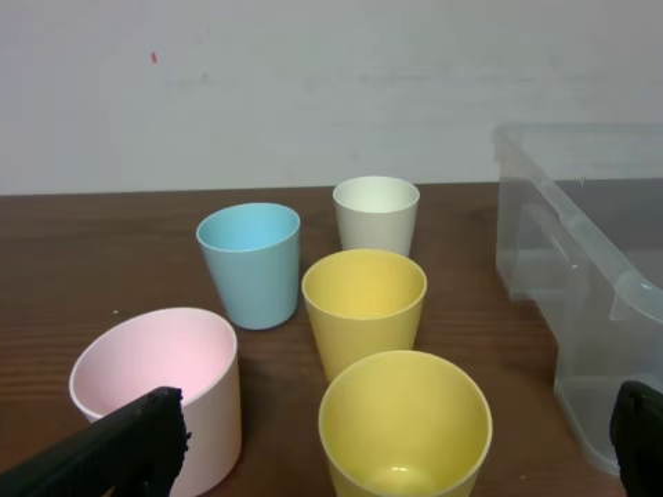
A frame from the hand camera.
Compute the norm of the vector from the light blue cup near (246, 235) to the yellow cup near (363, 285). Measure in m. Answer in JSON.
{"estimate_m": 0.114}
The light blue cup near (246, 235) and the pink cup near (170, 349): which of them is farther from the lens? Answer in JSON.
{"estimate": "light blue cup"}
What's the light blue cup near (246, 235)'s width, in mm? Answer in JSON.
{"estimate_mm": 66}
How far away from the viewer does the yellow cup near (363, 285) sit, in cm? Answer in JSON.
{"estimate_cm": 31.8}
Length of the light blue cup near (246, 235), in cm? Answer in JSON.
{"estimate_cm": 9.8}
